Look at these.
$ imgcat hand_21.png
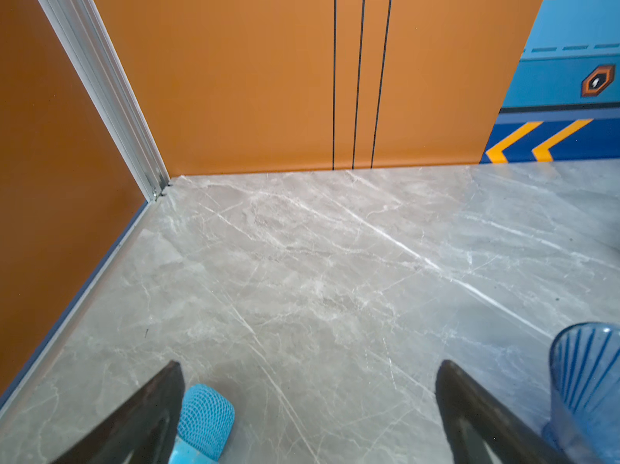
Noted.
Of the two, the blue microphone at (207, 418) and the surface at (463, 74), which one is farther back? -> the surface at (463, 74)
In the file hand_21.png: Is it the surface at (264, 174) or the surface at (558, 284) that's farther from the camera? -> the surface at (264, 174)
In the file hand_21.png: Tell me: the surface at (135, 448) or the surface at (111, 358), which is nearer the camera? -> the surface at (135, 448)
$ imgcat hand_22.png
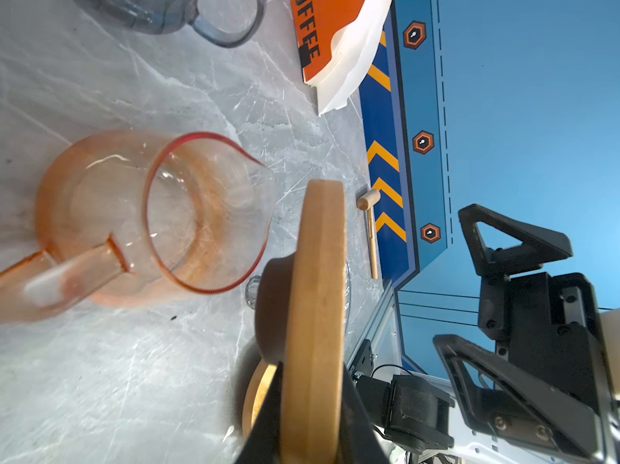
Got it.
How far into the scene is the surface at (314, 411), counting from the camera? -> 5.8 centimetres
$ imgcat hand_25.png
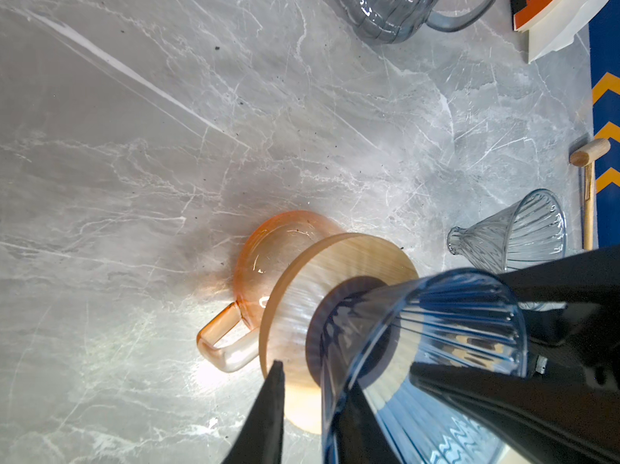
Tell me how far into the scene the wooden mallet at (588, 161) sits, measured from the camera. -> 40.7 centimetres
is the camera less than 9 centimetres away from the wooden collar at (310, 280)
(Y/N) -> N
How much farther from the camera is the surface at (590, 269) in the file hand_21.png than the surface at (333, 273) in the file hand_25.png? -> 16.3 centimetres
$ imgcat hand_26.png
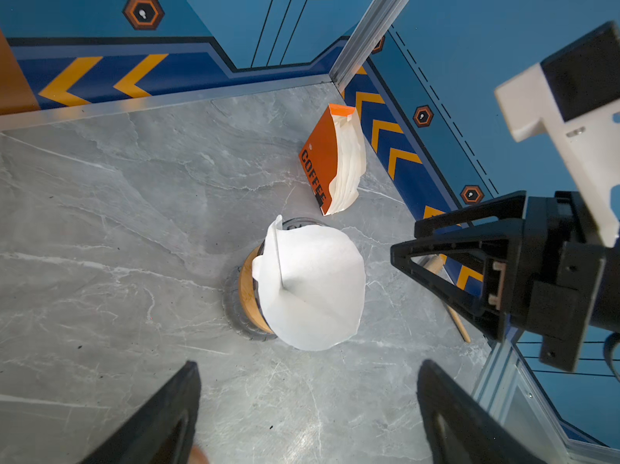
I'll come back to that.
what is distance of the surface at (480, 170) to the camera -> 54.6 centimetres
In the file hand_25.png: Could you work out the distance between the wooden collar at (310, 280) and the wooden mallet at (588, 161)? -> 53.9 centimetres
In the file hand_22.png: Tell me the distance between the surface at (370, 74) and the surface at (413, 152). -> 19.1 centimetres
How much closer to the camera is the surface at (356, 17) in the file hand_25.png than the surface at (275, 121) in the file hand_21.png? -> 23.0 centimetres
